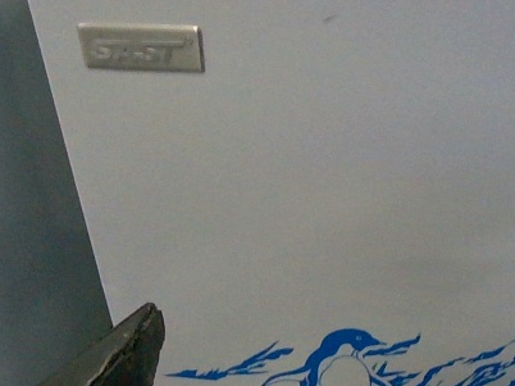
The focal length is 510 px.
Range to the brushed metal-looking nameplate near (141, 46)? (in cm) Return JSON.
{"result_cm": 28.3}

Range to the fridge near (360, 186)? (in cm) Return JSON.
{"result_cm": 31.2}

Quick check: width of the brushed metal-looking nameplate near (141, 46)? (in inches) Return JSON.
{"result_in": 1.0}

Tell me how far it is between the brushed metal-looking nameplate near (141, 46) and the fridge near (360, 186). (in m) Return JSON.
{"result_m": 0.148}

